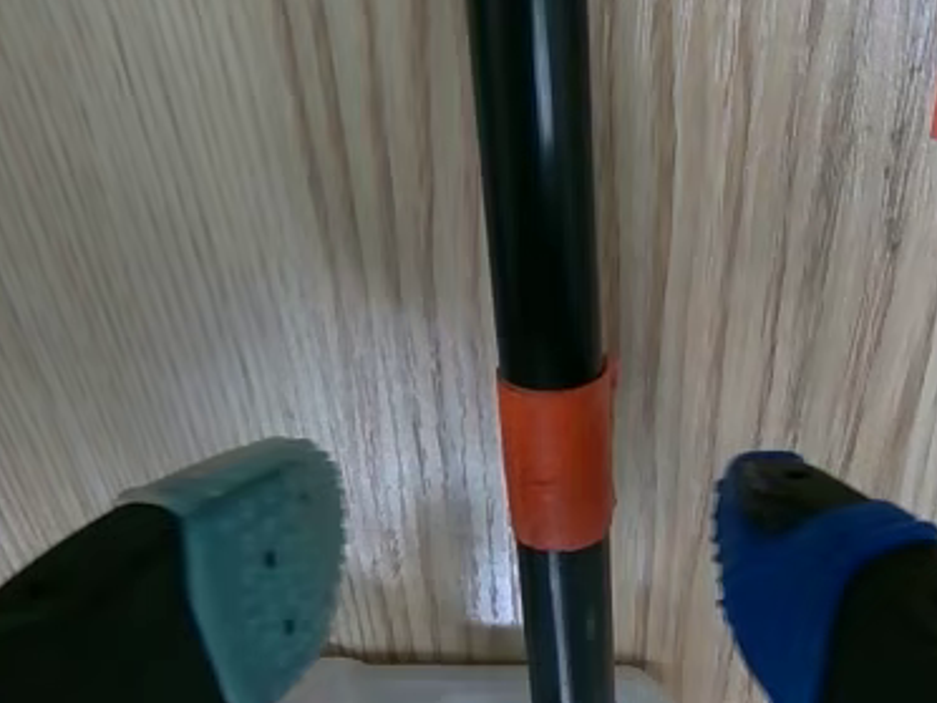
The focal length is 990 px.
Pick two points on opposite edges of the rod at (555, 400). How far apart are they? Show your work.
Actual size: about 1.3 cm
Edge pixels: (500, 404), (610, 398)
Apparent size = sqrt((610 - 500)^2 + (404 - 398)^2) = 110 px
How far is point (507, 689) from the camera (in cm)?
16.6
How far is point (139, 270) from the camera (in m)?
0.128
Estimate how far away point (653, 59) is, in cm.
11.2
